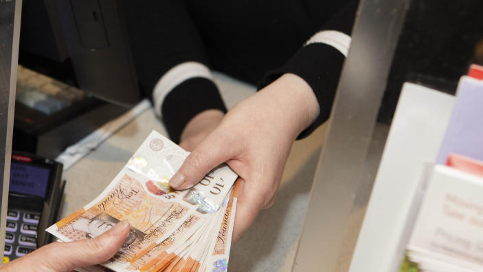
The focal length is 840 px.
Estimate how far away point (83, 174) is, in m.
1.05
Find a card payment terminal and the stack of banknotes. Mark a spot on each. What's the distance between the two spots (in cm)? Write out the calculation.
Card payment terminal: pixel (31, 203), depth ≈ 92.2 cm
Stack of banknotes: pixel (161, 230), depth ≈ 84.3 cm
Gap across the image ≈ 14.3 cm
Depth gap = 92.2 - 84.3 = 7.9 cm
Total distance = √(gap across the image² + depth gap²) = √(14.3² + 7.9²) = 16.3 cm
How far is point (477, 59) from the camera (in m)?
0.63
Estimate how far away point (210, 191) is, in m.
0.89
